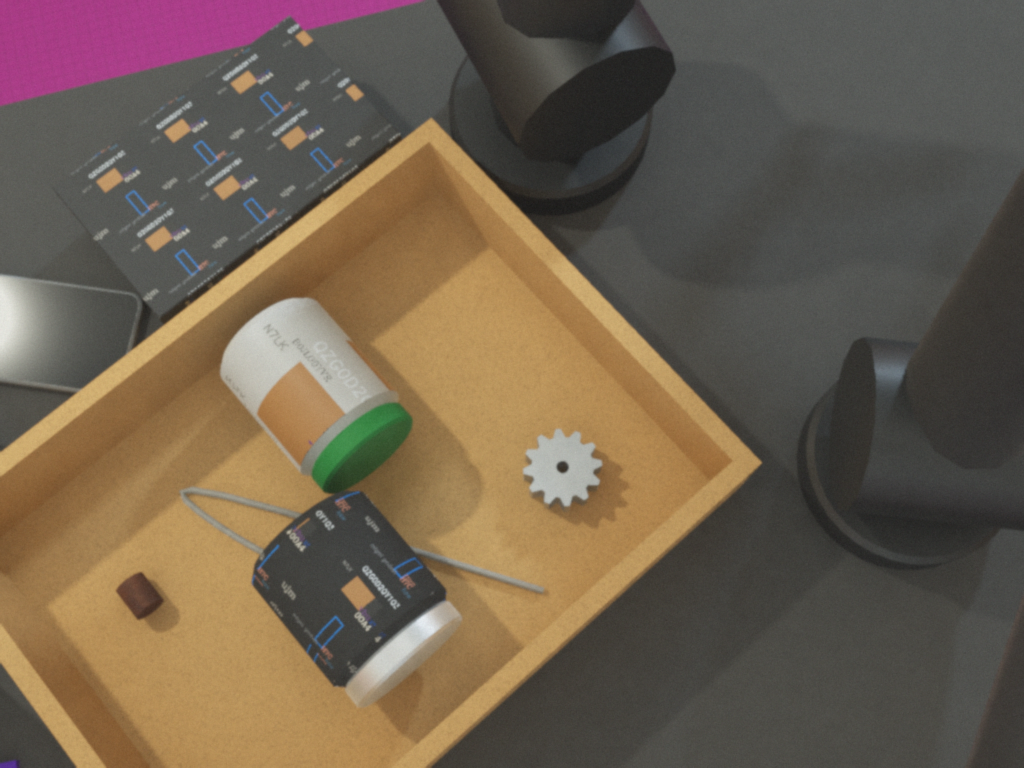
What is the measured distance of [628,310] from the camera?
0.784 meters

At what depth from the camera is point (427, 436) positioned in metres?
0.758

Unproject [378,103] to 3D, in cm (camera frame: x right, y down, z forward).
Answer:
(-9.5, -20.1, 83.1)

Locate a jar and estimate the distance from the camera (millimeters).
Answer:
(354, 595), 642 millimeters

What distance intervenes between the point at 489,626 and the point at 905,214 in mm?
399

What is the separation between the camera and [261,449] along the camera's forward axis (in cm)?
75.7

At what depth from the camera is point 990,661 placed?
0.717 m

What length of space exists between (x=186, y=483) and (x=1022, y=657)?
1.823ft

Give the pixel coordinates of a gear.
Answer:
[568, 460]

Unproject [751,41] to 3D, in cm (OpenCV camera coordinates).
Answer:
(17.3, -24.8, 84.1)

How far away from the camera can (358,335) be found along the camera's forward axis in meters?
0.779

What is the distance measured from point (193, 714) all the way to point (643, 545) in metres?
0.296

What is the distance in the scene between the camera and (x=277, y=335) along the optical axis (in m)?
0.698

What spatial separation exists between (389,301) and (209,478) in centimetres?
16.6

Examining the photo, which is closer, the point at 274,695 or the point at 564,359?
the point at 274,695

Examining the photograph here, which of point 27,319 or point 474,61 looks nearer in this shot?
point 474,61

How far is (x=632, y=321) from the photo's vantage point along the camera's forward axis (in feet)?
2.566

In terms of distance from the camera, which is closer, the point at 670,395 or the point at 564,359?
the point at 670,395

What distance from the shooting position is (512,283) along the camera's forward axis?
2.584ft
